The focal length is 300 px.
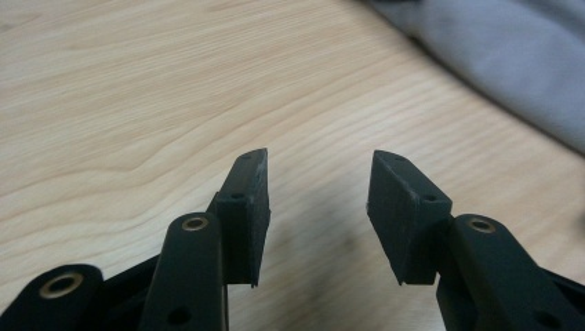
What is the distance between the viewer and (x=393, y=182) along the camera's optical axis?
82 mm

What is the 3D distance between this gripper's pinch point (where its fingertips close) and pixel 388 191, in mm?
33

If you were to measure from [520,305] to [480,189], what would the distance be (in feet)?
0.301

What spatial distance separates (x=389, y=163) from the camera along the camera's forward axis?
8.9 centimetres

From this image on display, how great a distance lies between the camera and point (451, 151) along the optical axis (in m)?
0.138

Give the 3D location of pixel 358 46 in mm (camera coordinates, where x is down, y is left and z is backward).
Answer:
(-72, -39, -180)

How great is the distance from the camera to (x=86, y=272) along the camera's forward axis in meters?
0.058

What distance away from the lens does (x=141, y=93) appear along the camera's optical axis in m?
0.165

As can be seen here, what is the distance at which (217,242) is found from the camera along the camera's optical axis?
65mm

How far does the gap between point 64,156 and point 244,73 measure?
3.93 inches

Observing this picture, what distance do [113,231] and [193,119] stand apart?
0.064m

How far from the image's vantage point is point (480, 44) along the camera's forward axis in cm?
16.1

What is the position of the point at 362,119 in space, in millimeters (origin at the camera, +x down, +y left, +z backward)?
(-23, -35, -150)

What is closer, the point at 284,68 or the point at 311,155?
the point at 311,155

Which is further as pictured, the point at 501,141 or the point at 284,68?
the point at 284,68

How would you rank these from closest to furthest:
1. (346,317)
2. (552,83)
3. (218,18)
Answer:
(346,317) → (552,83) → (218,18)

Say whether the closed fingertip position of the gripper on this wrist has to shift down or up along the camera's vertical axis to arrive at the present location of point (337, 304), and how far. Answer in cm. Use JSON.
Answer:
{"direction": "down", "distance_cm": 4.2}

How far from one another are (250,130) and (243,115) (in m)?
0.011

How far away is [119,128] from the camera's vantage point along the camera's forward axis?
0.152 metres

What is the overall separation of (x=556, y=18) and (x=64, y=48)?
298 millimetres

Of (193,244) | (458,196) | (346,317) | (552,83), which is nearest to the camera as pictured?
(193,244)

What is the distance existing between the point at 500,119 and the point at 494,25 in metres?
0.061

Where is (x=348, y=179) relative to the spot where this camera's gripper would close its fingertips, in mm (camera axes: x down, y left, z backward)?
(-1, -15, -18)

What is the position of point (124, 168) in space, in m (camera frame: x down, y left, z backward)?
(0.001, 0.078, -0.139)

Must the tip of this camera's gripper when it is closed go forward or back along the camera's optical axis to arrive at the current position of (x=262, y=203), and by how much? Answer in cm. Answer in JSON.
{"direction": "back", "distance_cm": 2.3}

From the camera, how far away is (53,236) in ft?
0.402

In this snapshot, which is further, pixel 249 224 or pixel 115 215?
pixel 115 215
